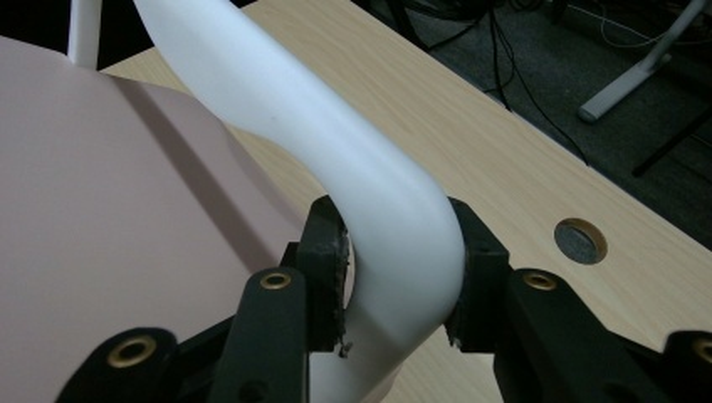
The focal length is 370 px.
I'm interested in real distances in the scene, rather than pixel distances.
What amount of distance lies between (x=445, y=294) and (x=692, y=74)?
1.848 meters

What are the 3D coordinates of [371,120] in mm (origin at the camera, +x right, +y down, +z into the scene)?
(20, -96, 432)

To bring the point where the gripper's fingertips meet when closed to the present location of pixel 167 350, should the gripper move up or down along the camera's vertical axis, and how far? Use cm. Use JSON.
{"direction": "down", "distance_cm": 1.7}

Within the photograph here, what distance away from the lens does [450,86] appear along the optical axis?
46.1 centimetres

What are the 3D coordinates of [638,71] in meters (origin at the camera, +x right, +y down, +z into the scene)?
(1.033, -0.472, 1.318)

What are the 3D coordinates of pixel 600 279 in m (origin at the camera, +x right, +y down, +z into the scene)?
(0.225, 0.072, 0.333)

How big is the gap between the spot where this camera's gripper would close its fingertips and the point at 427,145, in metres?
0.317

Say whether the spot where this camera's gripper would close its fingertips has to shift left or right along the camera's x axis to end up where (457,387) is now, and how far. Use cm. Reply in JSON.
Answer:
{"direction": "right", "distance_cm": 7.3}

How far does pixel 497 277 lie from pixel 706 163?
1550 millimetres

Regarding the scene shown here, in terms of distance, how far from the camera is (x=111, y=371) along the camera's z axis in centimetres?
5.2

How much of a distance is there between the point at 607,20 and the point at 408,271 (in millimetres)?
1937

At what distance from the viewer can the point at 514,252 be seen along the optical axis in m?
0.347

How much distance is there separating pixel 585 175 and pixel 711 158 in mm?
1196

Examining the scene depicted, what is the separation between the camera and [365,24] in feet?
1.727

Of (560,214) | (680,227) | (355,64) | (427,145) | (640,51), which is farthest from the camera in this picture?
(640,51)

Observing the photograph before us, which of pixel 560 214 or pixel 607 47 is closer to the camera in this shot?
pixel 560 214

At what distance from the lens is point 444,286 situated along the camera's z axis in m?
0.078

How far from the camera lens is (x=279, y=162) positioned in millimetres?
401

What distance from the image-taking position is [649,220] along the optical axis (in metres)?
0.364

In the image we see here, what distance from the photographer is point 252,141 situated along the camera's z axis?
1.363ft

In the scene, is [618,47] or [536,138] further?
[618,47]

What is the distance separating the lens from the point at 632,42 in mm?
1437

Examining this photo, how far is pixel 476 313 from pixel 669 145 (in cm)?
128.5

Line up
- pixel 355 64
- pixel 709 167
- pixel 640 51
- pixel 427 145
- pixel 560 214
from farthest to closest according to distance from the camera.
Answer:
pixel 640 51, pixel 709 167, pixel 355 64, pixel 427 145, pixel 560 214

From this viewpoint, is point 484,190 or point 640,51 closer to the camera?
point 484,190

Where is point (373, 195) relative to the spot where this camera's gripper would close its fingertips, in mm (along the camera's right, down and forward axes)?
(-5, -8, -35)
